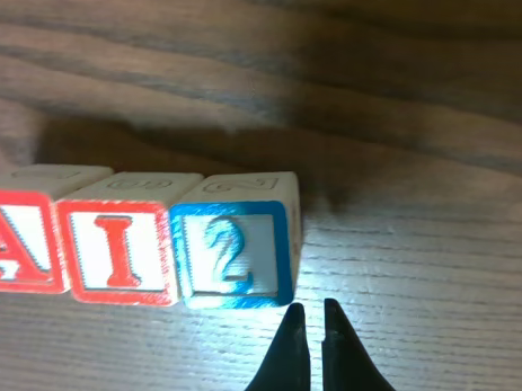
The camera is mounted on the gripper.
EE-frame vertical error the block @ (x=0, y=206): up 3.1 cm
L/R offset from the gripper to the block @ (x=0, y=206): left 7.8 cm
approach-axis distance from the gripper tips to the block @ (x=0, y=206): 1.2 cm
